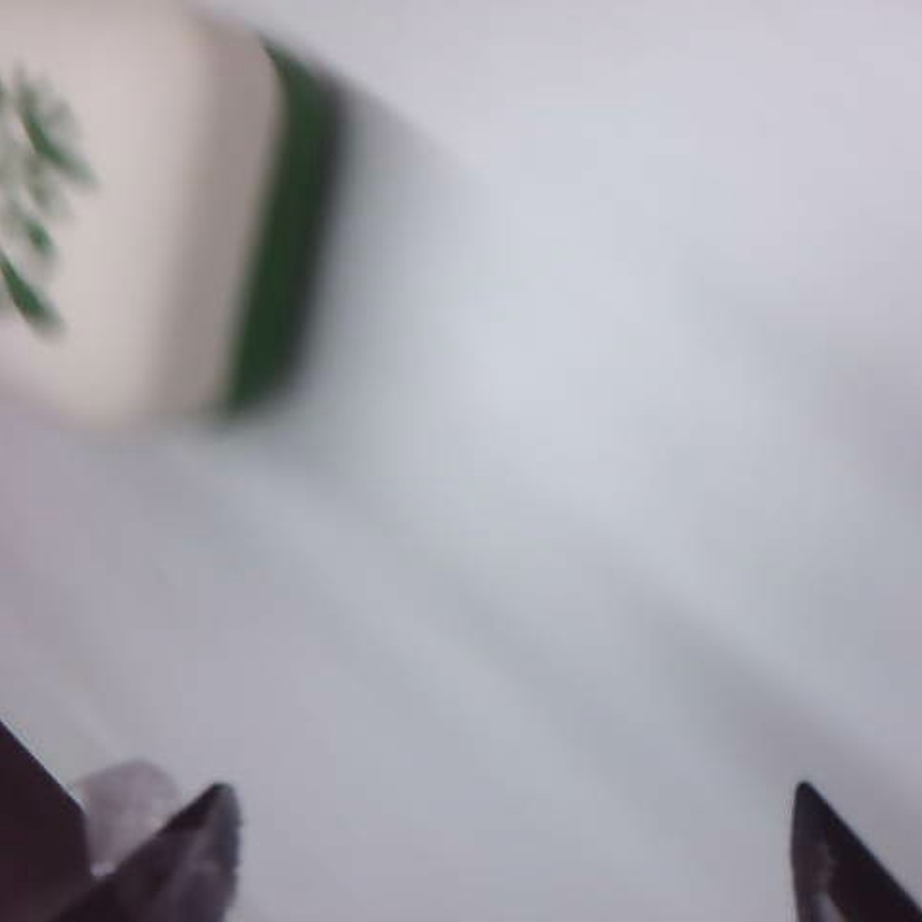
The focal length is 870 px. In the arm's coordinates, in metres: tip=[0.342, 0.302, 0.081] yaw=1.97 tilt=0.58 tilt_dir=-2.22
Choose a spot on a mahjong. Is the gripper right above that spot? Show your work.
Mahjong: at (123, 214)
Where the gripper would land: (721, 589)
Gap right in the image ~ -0.119 m
Gap up in the image ~ 0.083 m
Image right, in the arm's axes = (cos(yaw), sin(yaw)) = (cos(1.97), sin(1.97)) = (-0.389, 0.921)
Image up, in the arm's axes = (-sin(yaw), cos(yaw)) = (-0.921, -0.389)
Move = gap right * image right + gap up * image up = -0.119 * (-0.389, 0.921) + 0.083 * (-0.921, -0.389) = (-0.030, -0.142) m
New position = tip + move = (0.342, 0.302) + (-0.030, -0.142) = (0.312, 0.160) m
Length of the move = sqrt((-0.030)**2 + (-0.142)**2) = 0.145 m
Lined up (within 0.02 m)? 0.145 >= 0.02, so no
